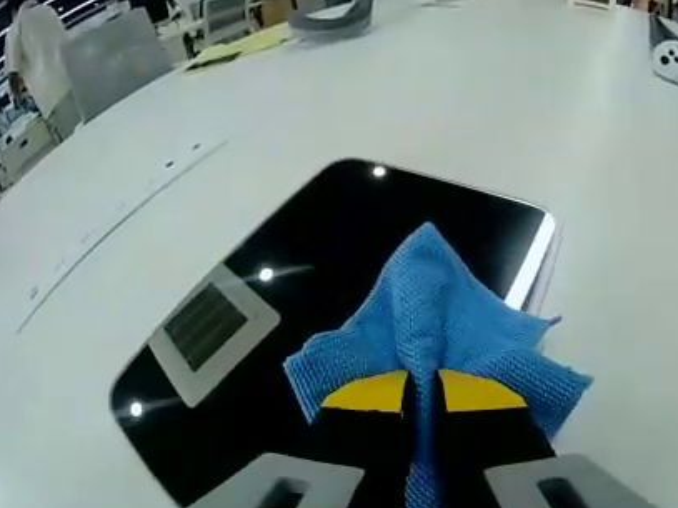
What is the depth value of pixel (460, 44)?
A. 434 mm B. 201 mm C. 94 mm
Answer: A
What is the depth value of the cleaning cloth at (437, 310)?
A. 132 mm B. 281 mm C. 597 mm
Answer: A
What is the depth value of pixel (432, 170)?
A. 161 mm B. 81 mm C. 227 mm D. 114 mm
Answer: C
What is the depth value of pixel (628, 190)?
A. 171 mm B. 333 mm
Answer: A
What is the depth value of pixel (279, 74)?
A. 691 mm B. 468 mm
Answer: B
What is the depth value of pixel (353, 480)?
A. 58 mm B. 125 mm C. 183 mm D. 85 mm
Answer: A
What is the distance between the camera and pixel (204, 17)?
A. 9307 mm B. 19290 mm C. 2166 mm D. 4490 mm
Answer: C
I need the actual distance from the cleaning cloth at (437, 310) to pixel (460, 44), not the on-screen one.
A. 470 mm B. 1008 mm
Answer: A
